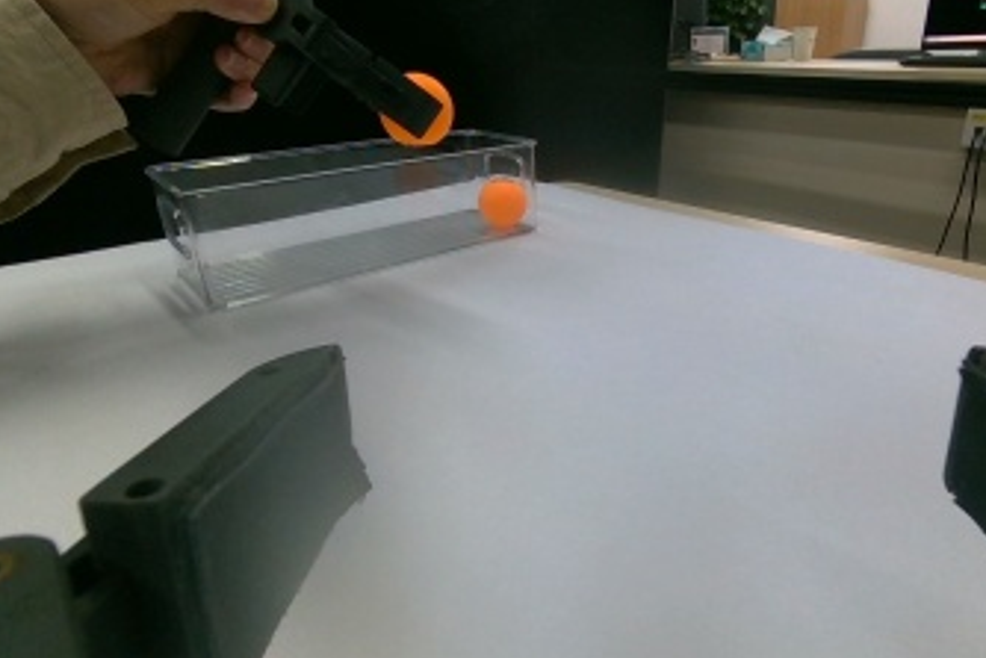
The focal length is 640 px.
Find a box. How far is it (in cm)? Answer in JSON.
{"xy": [284, 219], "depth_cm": 38.9}
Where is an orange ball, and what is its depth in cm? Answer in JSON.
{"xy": [423, 81], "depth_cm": 34.9}
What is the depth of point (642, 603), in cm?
18.4
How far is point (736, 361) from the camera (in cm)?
31.6
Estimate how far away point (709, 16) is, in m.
2.053
